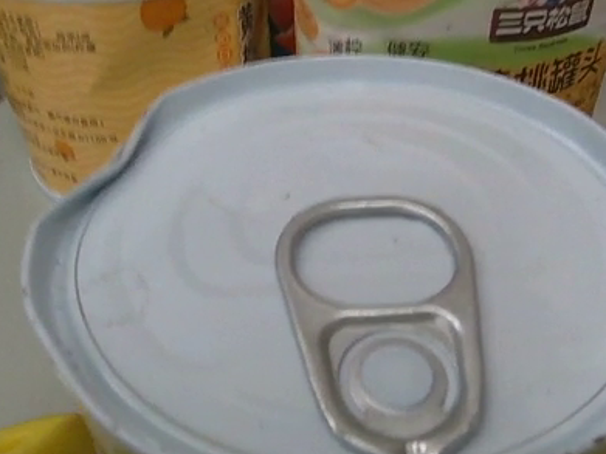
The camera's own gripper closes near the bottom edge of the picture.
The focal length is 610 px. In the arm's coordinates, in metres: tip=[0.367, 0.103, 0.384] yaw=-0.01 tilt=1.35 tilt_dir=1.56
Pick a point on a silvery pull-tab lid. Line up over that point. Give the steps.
Silvery pull-tab lid: at (368, 302)
Where the gripper would land: (364, 440)
Error right in the image ≈ -0.001 m
Error up in the image ≈ -0.010 m, ignoring height (the point only appears above the landing spot because of the viewpoint)
Image right, in the arm's axes = (cos(yaw), sin(yaw)) = (cos(-0.01), sin(-0.01)) = (1.000, -0.010)
Image up, in the arm's axes = (-sin(yaw), cos(yaw)) = (0.010, 1.000)
Move = error right * image right + error up * image up = -0.001 * (1.000, -0.010) + (-0.010) * (0.010, 1.000) = (-0.001, -0.010) m
Target = tip + move = (0.367, 0.103) + (-0.001, -0.010) = (0.366, 0.093) m
Distance to move = sqrt((-0.001)^2 + (-0.010)^2) = 0.010 m
Lined up to begin with (within 0.02 m)? 0.010 < 0.02, so yes
